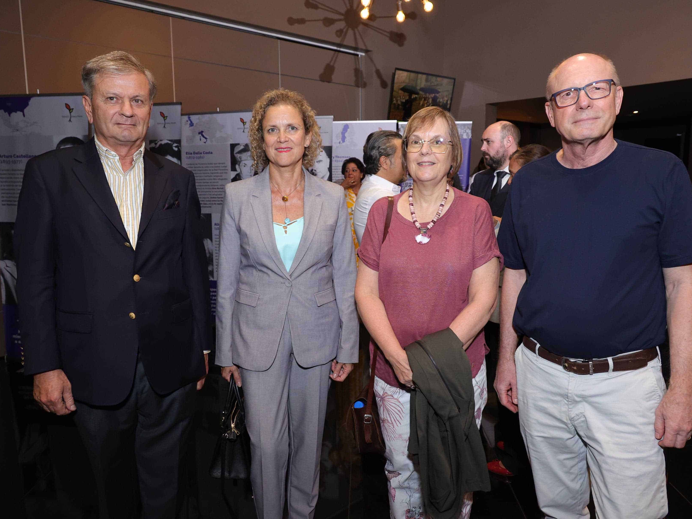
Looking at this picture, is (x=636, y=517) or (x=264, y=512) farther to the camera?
(x=264, y=512)

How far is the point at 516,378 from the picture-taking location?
1887mm

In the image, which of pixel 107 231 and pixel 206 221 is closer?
pixel 107 231

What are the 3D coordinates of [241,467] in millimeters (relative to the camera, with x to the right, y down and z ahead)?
(-478, 944, 2162)

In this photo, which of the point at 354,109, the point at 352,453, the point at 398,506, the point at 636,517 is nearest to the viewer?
the point at 636,517

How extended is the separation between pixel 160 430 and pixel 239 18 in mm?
6027

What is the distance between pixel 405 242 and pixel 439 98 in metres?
8.28

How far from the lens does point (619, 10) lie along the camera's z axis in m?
7.03

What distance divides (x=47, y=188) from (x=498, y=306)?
8.02ft

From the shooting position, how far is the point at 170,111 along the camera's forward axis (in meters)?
4.55

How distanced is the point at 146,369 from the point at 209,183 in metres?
3.50

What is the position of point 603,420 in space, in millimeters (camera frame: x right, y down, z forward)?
(871, 544, 1609)

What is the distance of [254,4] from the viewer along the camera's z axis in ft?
21.6

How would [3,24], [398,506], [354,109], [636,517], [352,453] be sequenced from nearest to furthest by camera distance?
[636,517]
[398,506]
[352,453]
[3,24]
[354,109]

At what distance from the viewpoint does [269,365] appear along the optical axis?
198cm

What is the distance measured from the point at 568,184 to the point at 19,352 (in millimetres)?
4798

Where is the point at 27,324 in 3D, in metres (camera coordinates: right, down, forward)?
(-1.15, 0.24, 1.71)

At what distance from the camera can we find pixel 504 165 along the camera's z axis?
373 cm

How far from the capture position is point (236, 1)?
6.39m

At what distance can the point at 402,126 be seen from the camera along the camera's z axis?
7.69 meters

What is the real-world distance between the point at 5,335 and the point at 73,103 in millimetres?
2232

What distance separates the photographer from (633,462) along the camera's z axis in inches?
61.7

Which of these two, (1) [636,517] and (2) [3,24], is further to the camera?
(2) [3,24]
